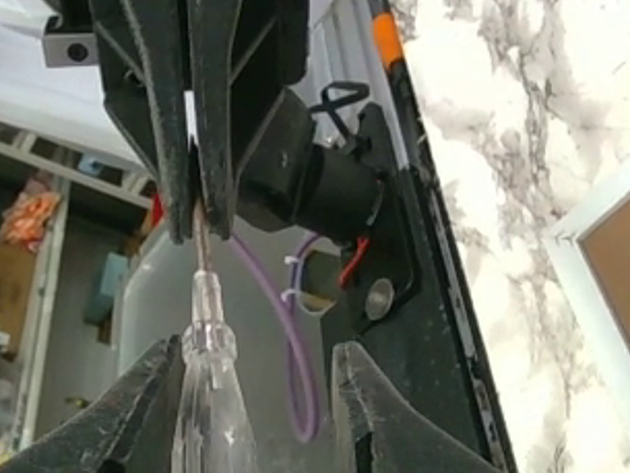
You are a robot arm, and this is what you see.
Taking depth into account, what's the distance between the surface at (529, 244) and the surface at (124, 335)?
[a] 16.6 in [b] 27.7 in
b

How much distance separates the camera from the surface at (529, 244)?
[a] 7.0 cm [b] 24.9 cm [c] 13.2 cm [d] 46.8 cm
d

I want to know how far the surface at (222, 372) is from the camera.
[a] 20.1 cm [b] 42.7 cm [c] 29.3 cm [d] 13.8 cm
d

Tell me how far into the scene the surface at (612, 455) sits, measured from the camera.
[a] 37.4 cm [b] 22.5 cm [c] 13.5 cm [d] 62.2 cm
a

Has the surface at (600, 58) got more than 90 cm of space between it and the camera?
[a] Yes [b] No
b

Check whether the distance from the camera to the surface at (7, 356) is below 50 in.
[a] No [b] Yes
a

